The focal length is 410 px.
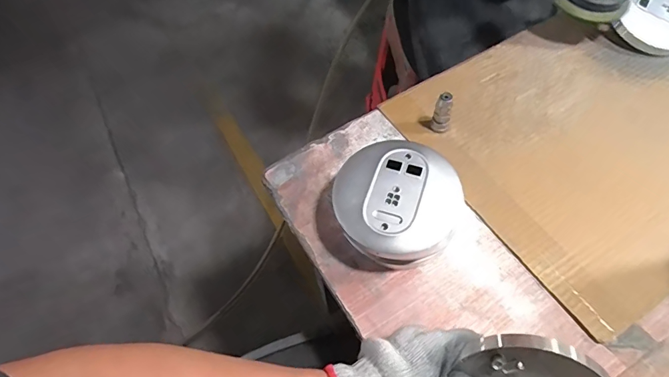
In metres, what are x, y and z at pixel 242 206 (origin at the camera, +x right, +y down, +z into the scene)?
(-0.298, 0.059, 1.307)

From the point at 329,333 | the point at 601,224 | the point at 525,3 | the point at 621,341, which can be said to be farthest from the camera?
the point at 525,3

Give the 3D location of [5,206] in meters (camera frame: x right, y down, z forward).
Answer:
(-1.037, 0.058, 1.277)

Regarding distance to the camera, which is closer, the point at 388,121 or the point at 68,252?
the point at 388,121

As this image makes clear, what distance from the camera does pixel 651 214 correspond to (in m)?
0.46

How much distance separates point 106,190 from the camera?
1.26m

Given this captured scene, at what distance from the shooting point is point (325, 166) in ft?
1.71

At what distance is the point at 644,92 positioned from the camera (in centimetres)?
54.7

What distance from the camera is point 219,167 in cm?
134.1

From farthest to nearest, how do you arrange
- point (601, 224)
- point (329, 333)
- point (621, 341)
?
point (329, 333) > point (601, 224) > point (621, 341)

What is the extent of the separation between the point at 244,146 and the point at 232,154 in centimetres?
5.5

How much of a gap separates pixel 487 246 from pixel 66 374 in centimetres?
41.0

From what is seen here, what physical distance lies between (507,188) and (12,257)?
152.8cm

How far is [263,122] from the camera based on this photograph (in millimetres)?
1382

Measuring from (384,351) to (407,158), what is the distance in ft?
0.67

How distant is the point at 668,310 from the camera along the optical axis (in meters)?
0.41

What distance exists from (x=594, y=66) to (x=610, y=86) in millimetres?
41

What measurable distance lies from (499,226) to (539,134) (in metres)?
0.15

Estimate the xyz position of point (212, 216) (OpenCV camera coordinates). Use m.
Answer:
(-0.384, 0.089, 1.275)

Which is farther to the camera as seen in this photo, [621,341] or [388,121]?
[388,121]

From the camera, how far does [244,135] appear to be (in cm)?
130.0

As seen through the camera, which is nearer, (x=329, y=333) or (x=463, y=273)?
(x=463, y=273)

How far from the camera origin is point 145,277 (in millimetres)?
1159
